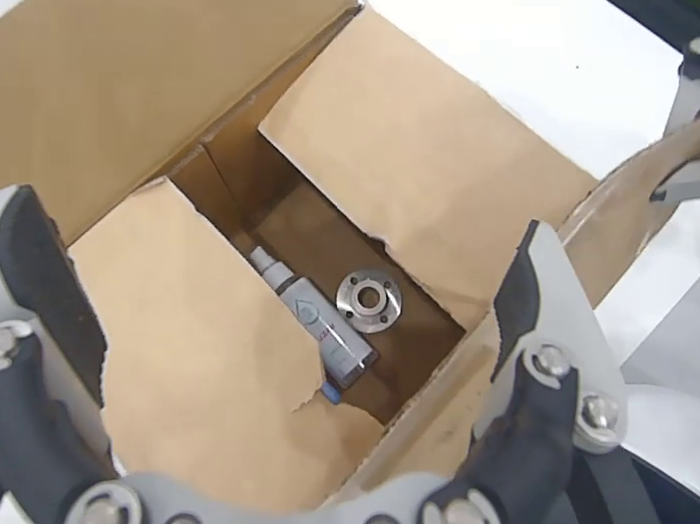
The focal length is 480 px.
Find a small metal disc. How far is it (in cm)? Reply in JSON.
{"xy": [371, 299], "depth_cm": 40.4}
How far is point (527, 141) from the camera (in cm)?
29.3
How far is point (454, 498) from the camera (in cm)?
6.0
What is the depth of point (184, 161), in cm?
31.7
